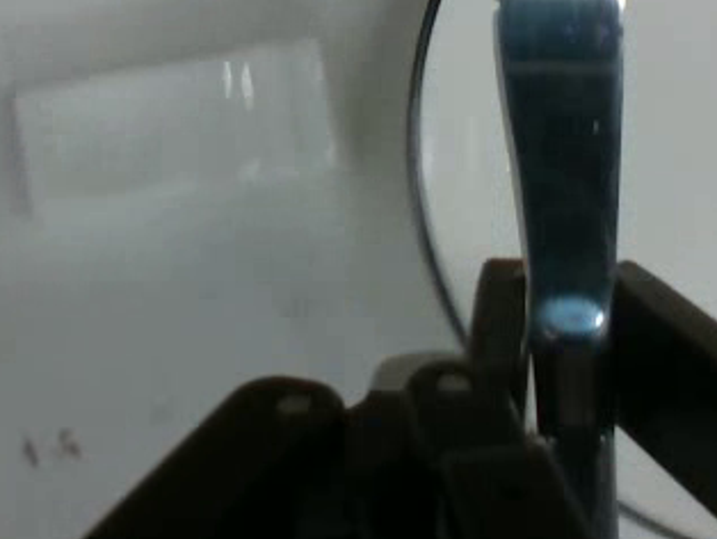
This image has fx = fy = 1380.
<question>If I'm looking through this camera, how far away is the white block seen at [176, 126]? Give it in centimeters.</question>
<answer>About 30.3 cm from the camera.</answer>
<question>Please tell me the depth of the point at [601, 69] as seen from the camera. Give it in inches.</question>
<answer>Maybe 5.7 in.</answer>
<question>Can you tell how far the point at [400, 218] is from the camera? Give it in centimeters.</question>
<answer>32.0 cm, roughly.</answer>
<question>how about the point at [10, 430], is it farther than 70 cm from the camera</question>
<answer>No.</answer>
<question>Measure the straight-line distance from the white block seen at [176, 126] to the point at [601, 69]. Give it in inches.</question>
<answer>Looks like 6.8 in.</answer>
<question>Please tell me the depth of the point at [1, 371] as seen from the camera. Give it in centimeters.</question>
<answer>It's about 33.0 cm away.</answer>
